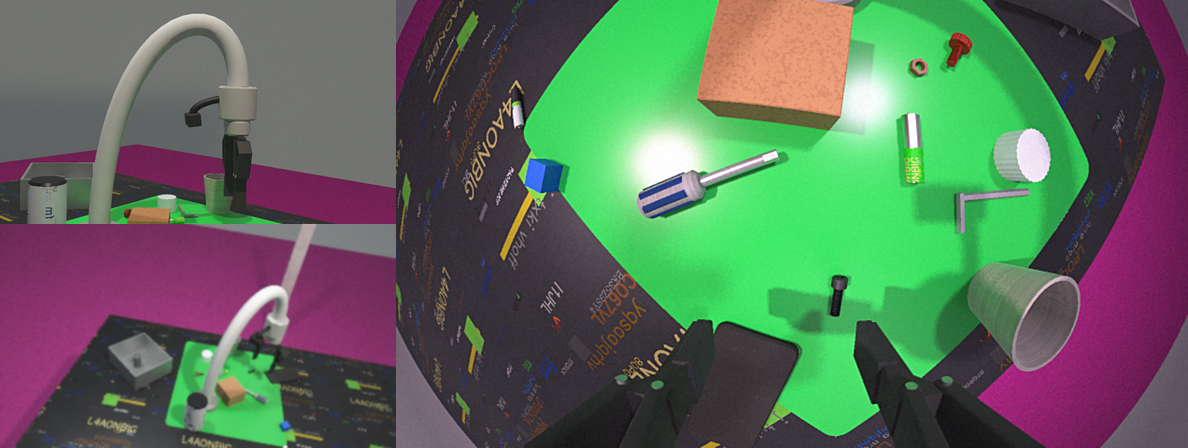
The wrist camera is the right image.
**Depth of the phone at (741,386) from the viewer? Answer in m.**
It's about 0.233 m away.

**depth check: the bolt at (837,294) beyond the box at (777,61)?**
Yes.

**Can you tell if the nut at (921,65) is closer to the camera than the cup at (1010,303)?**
No.

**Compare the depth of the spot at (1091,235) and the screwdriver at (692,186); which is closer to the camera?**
The screwdriver at (692,186) is in front.

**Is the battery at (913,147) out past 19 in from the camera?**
No.

